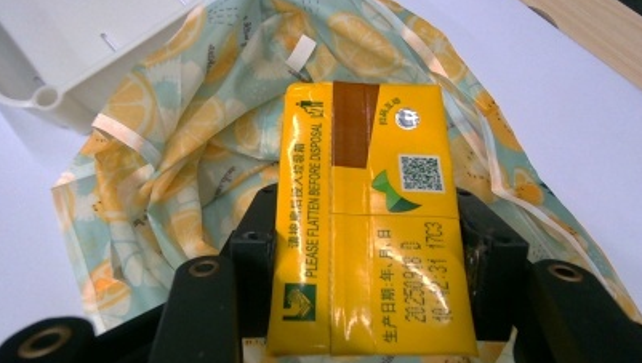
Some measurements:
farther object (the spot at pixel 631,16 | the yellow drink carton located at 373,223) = the spot at pixel 631,16
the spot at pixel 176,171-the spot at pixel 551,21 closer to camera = the spot at pixel 176,171
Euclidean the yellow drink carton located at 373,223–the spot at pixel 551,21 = 0.326 meters
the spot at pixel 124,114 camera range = 0.169 meters
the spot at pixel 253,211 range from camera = 0.085 meters
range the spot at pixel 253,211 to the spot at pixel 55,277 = 0.196 meters
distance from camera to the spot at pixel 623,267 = 0.212 meters
